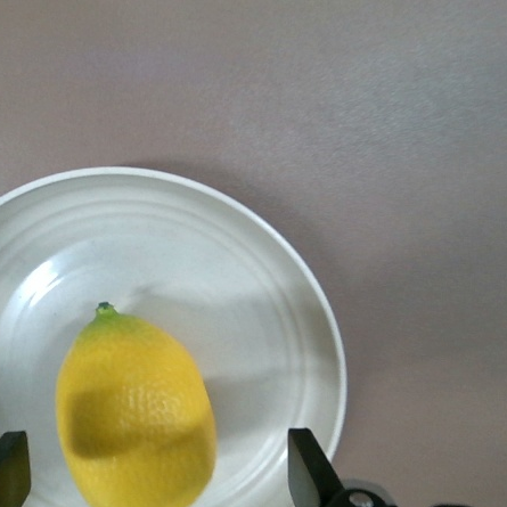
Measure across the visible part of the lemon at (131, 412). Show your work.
Physical size ≈ 6.0 cm
Edge pixels: (59, 431), (207, 394)
Size in the image = √((207 − 59)² + (431 − 394)²) = 153 px
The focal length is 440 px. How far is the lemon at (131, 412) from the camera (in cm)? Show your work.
Distance from the camera = focal length × physical size ÷ size in the image = 440 × 6.0 ÷ 153 = 17.3 cm
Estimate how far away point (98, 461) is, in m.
0.159
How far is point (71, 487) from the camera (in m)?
0.222
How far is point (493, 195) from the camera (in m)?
0.200
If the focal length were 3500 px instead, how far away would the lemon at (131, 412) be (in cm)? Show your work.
Distance from the camera = focal length × physical size ÷ size in the image = 3500 × 6.0 ÷ 153 = 137.3 cm
